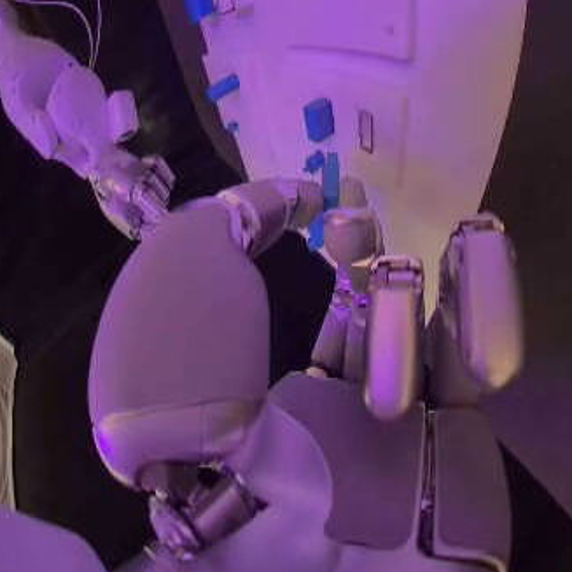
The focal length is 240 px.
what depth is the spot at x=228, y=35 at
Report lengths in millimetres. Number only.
204
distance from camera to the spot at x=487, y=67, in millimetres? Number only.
58
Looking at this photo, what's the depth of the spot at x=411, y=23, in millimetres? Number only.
72
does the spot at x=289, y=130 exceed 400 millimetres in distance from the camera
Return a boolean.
false
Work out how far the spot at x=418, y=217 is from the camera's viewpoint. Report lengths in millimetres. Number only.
147
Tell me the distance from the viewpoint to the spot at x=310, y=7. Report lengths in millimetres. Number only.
108
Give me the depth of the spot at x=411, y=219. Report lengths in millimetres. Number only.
153
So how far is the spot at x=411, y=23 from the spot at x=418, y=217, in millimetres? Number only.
103
